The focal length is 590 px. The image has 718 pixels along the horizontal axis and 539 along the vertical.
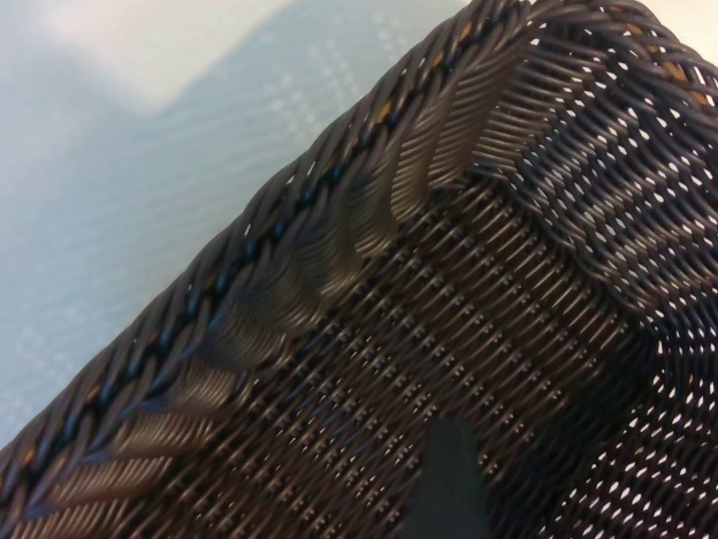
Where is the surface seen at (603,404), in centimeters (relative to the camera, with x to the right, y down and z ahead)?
(12.4, 6.9, 30.4)

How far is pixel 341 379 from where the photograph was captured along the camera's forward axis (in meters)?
0.275

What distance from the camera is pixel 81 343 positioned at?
0.837 feet

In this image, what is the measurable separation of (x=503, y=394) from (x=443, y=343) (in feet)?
0.133

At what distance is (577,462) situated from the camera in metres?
0.300

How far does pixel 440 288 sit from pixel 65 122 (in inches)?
7.10

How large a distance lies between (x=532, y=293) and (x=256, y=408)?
0.472ft

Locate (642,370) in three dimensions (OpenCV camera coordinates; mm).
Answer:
(146, 52, 308)

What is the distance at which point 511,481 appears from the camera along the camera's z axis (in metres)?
0.295

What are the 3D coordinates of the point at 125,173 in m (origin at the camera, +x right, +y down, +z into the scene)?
(-0.100, -0.041, 0.258)

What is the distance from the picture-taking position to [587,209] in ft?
0.913

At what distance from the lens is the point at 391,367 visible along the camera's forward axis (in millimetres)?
281

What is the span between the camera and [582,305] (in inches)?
11.86

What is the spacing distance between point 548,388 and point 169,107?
223mm

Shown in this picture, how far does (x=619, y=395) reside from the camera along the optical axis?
306 millimetres

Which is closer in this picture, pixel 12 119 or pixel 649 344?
pixel 12 119

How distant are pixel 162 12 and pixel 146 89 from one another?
0.035 metres

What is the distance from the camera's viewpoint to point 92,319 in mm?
256

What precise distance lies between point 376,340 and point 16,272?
0.156m
